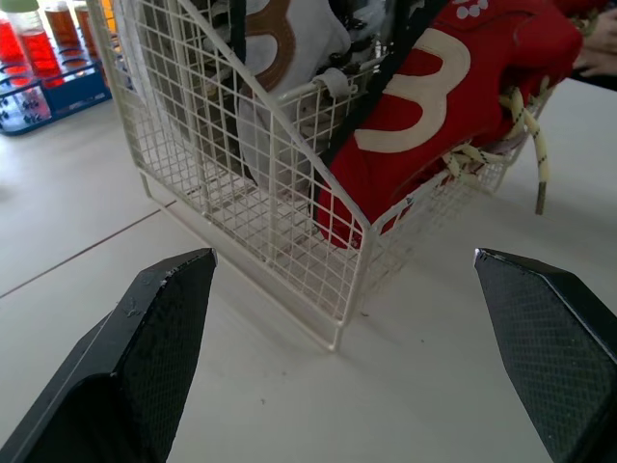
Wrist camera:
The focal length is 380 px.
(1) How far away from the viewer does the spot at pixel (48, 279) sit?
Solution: 26.4cm
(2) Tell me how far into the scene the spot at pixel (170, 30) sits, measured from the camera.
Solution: 19.8cm
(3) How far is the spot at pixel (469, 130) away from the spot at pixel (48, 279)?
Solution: 29.0cm
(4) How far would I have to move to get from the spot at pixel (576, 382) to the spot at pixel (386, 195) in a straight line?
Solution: 14.9cm
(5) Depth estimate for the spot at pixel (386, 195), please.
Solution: 20.5cm
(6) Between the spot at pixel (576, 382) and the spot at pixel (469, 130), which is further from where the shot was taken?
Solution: The spot at pixel (469, 130)
